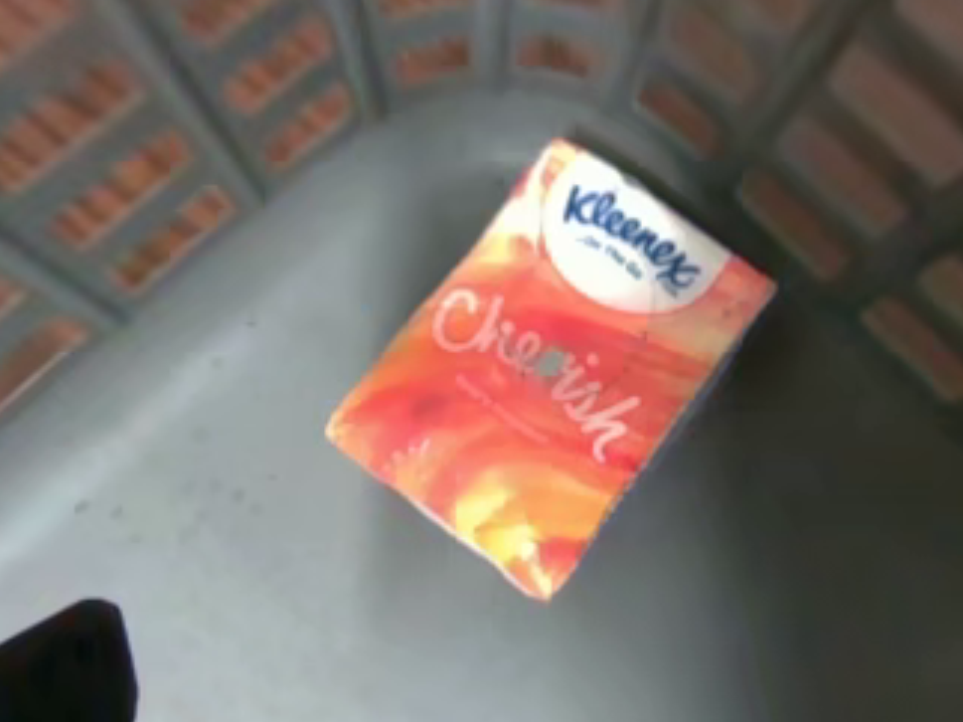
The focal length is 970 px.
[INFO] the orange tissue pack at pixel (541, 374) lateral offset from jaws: left by 0.1 inches
